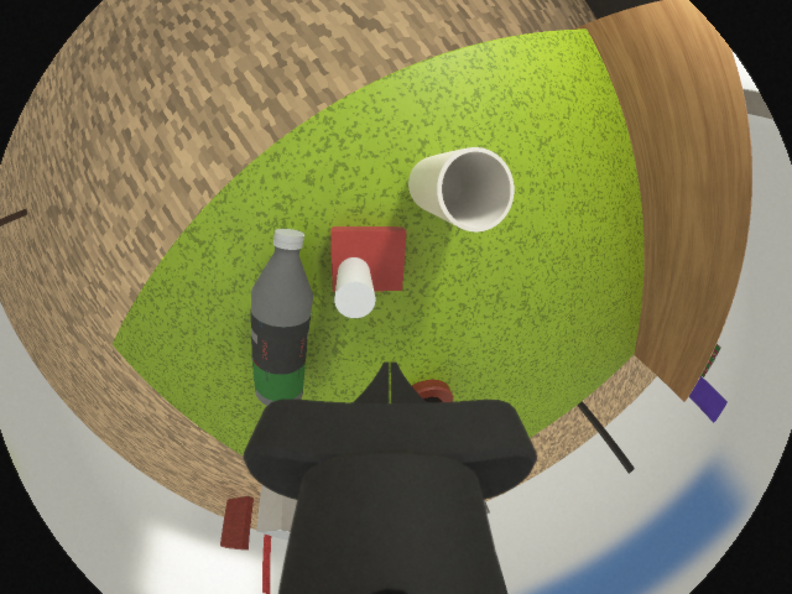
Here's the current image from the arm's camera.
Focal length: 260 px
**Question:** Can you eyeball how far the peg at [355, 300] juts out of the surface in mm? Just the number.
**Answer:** 67

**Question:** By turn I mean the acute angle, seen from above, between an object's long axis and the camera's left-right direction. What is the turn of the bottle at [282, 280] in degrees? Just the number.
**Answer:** 74

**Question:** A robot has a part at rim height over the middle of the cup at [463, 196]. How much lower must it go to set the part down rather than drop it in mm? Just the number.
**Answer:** 99

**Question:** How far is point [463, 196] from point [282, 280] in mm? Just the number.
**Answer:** 210

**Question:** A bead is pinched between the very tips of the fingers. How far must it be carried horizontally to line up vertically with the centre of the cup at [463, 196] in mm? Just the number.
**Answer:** 135

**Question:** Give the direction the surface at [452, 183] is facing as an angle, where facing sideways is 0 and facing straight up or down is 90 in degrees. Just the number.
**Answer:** 90

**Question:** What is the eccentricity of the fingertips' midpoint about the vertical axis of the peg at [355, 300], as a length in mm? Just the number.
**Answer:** 28

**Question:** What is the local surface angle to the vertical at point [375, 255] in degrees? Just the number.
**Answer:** 90

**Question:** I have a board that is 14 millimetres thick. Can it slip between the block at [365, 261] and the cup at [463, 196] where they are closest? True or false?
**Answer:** True

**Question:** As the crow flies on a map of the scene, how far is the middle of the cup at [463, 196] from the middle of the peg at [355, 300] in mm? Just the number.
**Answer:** 134

